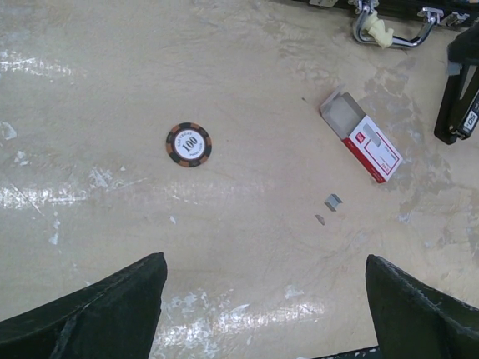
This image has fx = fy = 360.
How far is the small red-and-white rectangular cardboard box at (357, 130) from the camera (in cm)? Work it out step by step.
Physical span ≈ 10.8 cm
Edges: (329, 97), (393, 173)
Apparent span = √((393 - 329)² + (173 - 97)²) = 99 px
Distance = focal length · physical span / apparent span = 360 · 10.8 / 99 = 39.3 cm
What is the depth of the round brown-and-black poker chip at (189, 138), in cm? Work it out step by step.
Physical span ≈ 4.0 cm
Edges: (189, 122), (189, 167)
Apparent span = 167 - 122 = 45 px
Distance = focal length · physical span / apparent span = 360 · 4.0 / 45 = 32.0 cm
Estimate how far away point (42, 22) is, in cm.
27.8
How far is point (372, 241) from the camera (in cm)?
39.9
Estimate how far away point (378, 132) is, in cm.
39.0
